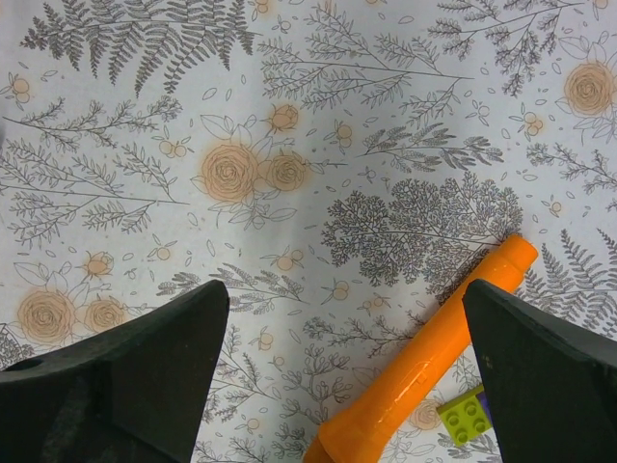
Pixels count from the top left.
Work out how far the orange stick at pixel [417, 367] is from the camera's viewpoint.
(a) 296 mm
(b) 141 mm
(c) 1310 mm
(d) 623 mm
a
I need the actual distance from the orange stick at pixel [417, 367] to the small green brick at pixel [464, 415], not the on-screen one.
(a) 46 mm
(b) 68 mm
b
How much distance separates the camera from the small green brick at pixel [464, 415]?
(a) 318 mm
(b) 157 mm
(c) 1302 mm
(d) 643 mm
a
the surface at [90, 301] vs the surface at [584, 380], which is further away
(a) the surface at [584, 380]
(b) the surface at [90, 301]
b
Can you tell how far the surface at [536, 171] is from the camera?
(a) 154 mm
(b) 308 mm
b
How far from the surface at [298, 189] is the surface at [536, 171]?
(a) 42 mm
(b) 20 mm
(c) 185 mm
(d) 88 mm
c
